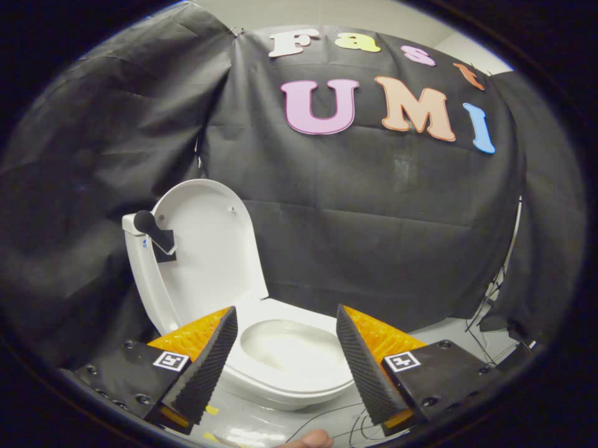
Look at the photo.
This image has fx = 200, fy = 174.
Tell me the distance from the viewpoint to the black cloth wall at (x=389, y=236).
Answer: approximately 0.685 m
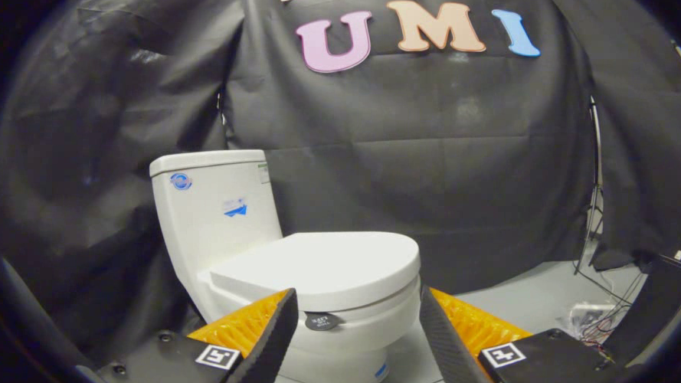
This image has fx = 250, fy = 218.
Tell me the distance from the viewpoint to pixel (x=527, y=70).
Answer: approximately 0.613 m
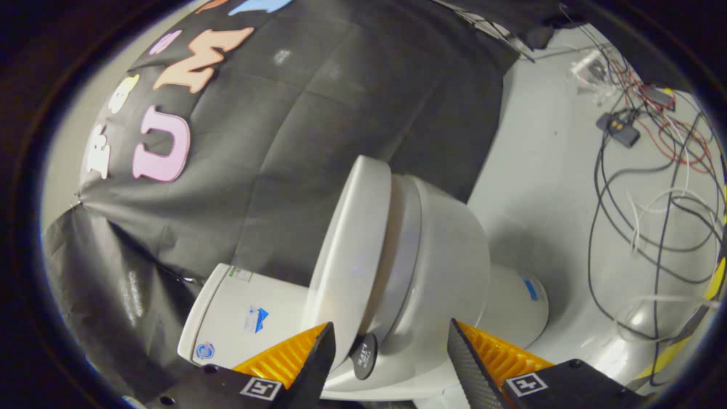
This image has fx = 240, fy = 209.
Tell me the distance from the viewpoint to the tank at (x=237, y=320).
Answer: approximately 0.406 m
